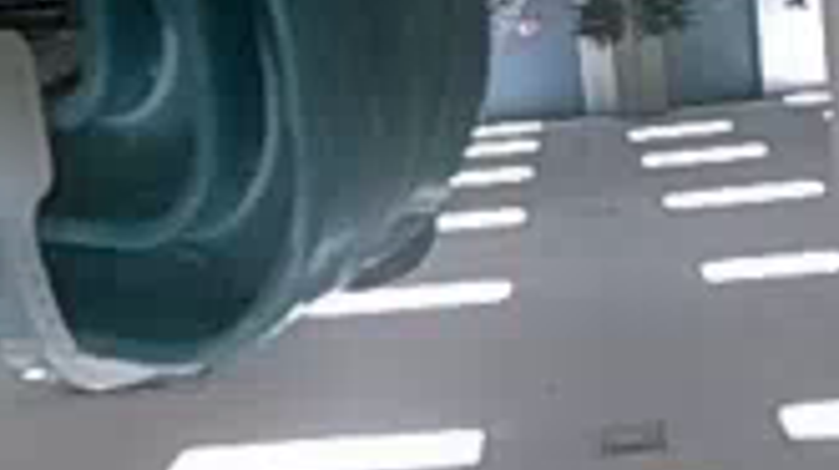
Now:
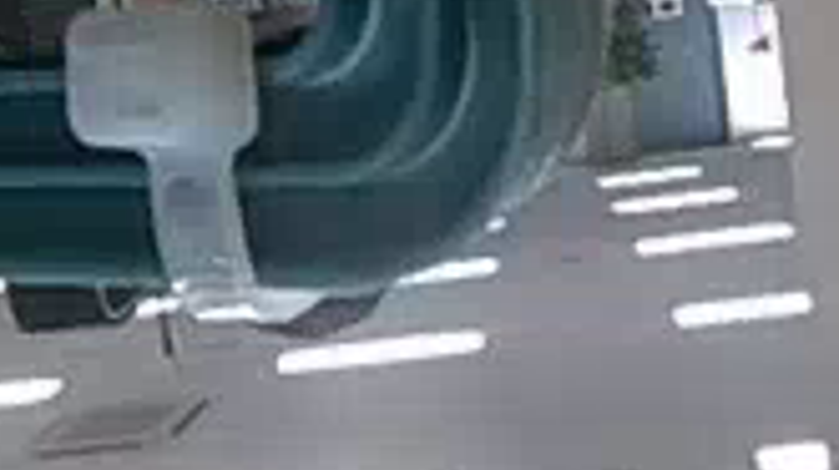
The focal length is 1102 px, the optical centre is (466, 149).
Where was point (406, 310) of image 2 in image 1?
[434, 258]
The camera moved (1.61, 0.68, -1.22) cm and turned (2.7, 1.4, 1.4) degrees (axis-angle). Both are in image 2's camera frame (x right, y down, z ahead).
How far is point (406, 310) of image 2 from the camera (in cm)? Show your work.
In image 1: (434, 258)
Lens distortion: small
Corrected for the turn = (434, 258) rotated by (-2.7, -1.4, -1.4) degrees = (410, 312)
Parallax in x = 410 - 406 = 4 px, too small to triangulate
Estimated depth: about 473.5 cm
